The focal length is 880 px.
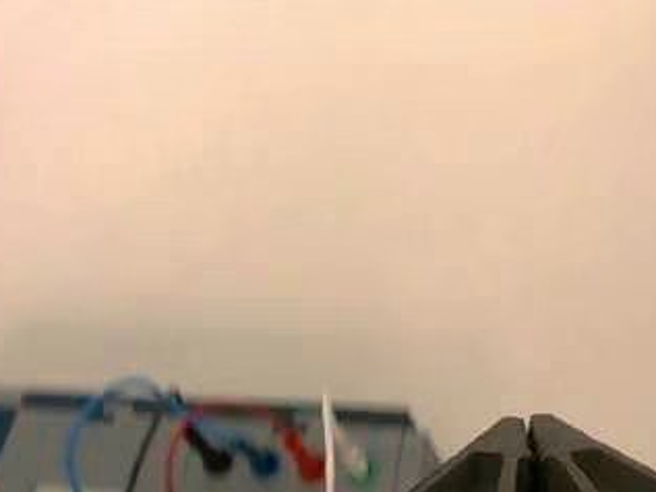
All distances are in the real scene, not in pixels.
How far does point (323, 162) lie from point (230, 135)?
3.19 inches

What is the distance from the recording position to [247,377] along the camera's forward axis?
53.0 centimetres

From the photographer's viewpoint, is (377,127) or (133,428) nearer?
(133,428)

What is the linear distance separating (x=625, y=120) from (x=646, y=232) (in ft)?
0.297

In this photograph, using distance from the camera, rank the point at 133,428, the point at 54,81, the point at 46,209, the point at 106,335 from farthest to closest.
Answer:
the point at 54,81 → the point at 46,209 → the point at 106,335 → the point at 133,428

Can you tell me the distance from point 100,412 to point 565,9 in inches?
16.65

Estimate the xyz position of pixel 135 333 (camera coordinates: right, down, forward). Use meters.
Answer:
(-0.118, 0.056, 0.577)

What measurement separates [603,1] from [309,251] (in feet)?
0.927

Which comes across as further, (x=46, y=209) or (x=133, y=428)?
(x=46, y=209)

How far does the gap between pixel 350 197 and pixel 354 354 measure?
0.391 ft

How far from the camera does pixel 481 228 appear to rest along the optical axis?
21.29 inches

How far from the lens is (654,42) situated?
588mm

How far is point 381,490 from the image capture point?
0.371m

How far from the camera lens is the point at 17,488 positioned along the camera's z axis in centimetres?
43.1

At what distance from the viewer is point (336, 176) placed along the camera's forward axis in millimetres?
602

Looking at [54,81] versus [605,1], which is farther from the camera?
[54,81]

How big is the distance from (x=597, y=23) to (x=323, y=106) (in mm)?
203

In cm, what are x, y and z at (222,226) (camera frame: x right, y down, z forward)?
(-6.7, -1.2, 60.8)

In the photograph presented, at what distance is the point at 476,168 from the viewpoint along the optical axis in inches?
22.45

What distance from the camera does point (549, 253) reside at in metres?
0.515

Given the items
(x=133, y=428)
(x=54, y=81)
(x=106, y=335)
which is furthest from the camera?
(x=54, y=81)

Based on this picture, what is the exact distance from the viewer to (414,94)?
24.62 inches

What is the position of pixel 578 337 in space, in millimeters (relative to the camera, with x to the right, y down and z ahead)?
(140, 51, 477)
